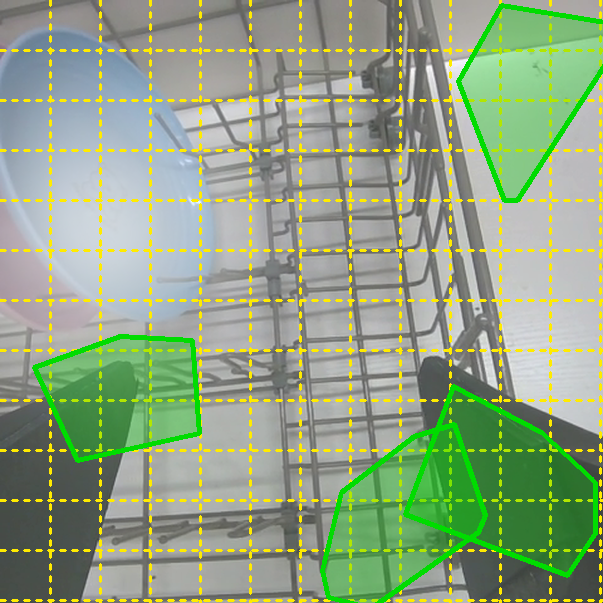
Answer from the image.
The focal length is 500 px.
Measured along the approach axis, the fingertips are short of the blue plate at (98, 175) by 194 mm.
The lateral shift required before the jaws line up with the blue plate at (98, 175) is 122 mm left.
